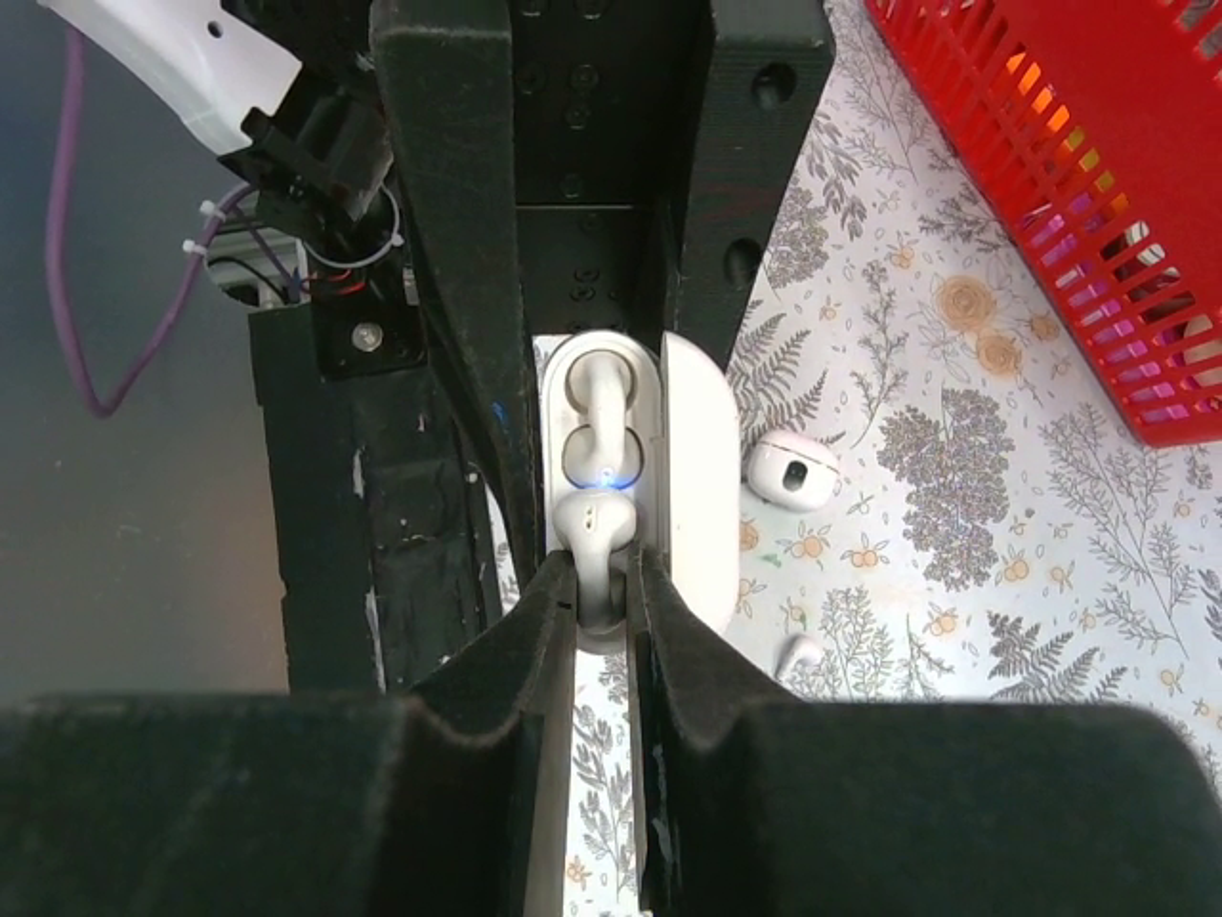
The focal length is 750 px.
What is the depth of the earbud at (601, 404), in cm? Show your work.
Actual size ≈ 2.7 cm
Edges: (601, 352), (601, 486)
Size in pixels = 486 - 352 = 134 px
Depth = focal length · actual size / size in pixels = 750 · 2.7 / 134 = 15.1 cm
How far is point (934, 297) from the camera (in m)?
0.505
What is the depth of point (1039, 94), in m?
0.425
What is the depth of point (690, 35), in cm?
13.2
